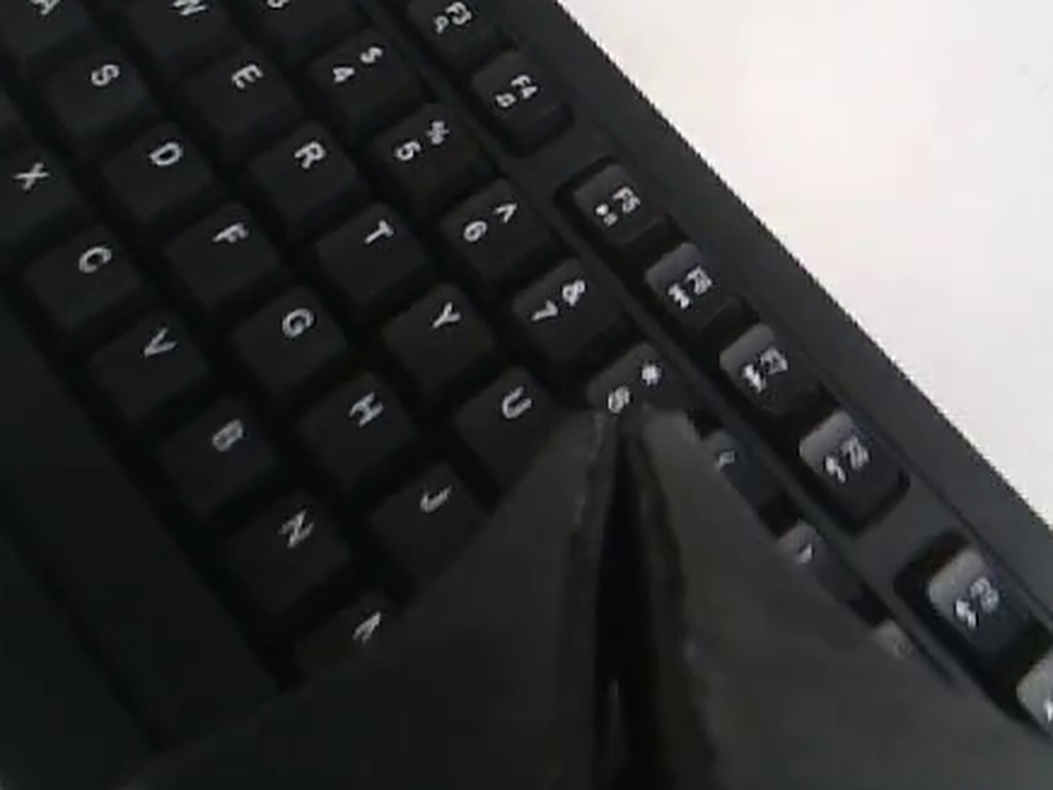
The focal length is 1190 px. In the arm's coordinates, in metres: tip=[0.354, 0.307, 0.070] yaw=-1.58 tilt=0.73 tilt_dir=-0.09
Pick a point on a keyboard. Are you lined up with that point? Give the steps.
Keyboard: at (252, 211)
Going straight down, the gripper lands at: (571, 602)
Gap right in the picture ≈ -0.055 m
Gap up in the picture ≈ 0.063 m
Picture right, in the arm's axes = (cos(yaw), sin(yaw)) = (cos(-1.58), sin(-1.58)) = (-0.009, -1.000)
Picture up, in the arm's axes = (-sin(yaw), cos(yaw)) = (1.000, -0.009)
Move = gap right · picture right + gap up · picture up = -0.055 · (-0.009, -1.000) + 0.063 · (1.000, -0.009) = (0.063, 0.054) m
Goal = tip + move = (0.354, 0.307) + (0.063, 0.054) = (0.417, 0.361) m
Distance to move = √(0.063² + 0.054²) = 0.083 m
Lined up (within 0.02 m)? 0.083 ≥ 0.02, so no
